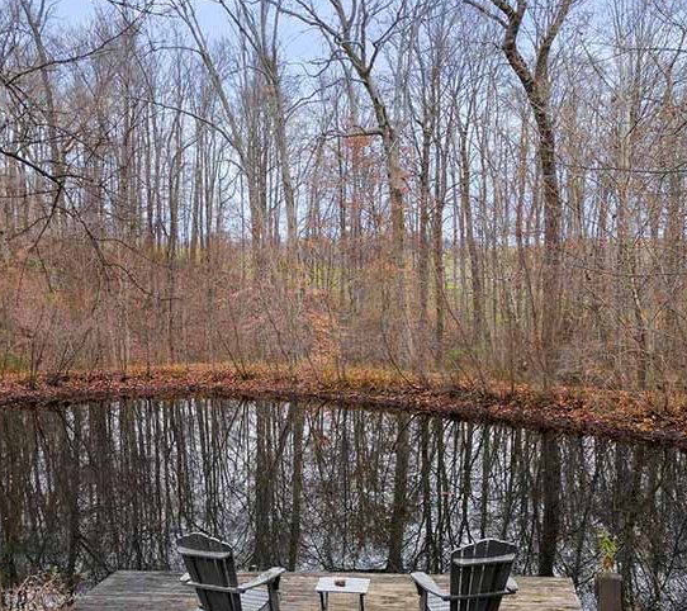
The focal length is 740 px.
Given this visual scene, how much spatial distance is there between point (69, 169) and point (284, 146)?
19.3 m

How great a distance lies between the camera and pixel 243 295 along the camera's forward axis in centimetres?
2294

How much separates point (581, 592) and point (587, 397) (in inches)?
382

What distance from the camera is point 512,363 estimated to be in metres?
17.8

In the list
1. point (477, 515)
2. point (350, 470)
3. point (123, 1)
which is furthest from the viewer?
point (350, 470)

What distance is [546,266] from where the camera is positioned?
17482 millimetres

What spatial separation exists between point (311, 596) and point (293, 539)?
3417 millimetres

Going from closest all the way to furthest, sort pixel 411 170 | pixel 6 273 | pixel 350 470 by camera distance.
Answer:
pixel 350 470 < pixel 6 273 < pixel 411 170

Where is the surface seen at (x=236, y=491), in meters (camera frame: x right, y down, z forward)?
(-1.83, 3.17, 12.36)

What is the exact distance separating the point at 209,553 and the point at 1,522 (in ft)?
22.6

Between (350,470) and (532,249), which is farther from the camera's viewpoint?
(532,249)

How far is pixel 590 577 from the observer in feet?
27.3

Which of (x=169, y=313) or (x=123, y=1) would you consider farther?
(x=169, y=313)

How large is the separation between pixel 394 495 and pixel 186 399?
421 inches

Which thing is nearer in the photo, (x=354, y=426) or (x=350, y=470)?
(x=350, y=470)

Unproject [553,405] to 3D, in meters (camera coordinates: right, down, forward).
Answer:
(4.81, 2.32, 17.33)

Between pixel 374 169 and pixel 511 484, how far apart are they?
13383 mm

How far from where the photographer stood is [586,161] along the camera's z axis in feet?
54.9

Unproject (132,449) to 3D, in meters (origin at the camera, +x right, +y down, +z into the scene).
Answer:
(-4.47, 3.04, 15.27)

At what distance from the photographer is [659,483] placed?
1203cm

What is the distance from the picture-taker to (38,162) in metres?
5.48

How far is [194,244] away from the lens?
30703 mm

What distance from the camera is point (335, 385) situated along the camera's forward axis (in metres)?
20.9
